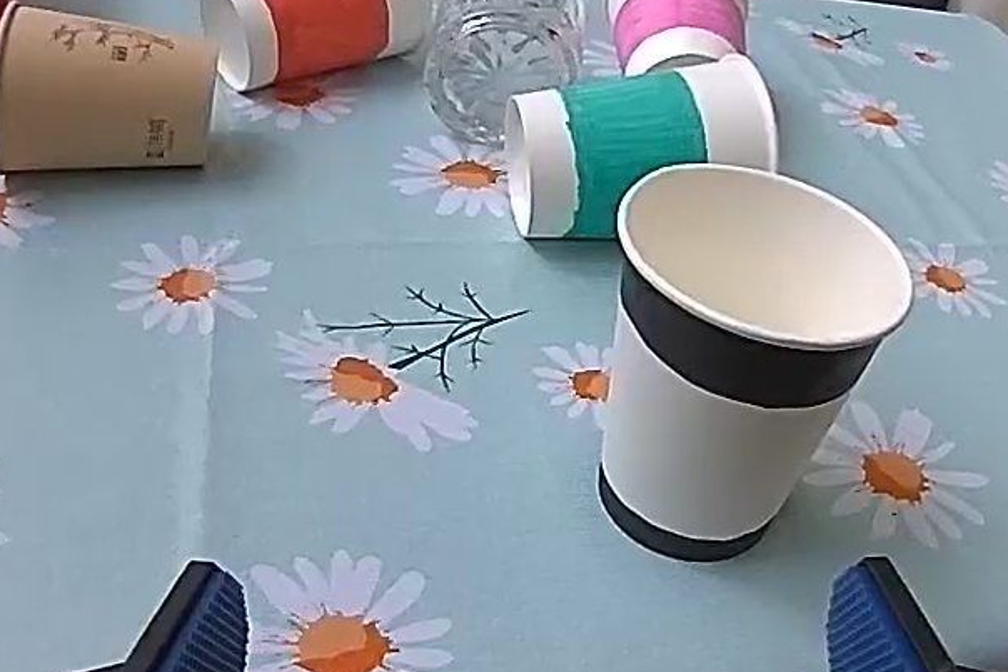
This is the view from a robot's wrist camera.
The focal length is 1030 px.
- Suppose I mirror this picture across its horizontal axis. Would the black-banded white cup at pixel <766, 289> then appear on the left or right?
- Right
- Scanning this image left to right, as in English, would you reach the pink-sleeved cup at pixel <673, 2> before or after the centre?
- After
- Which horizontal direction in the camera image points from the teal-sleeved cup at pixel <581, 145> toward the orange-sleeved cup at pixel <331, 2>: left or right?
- Left
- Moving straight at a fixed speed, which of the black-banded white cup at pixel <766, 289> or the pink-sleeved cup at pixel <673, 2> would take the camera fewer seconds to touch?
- The black-banded white cup
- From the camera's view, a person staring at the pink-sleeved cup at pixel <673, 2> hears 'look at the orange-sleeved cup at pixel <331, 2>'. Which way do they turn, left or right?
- Left
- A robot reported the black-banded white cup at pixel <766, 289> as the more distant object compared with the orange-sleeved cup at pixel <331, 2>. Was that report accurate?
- No
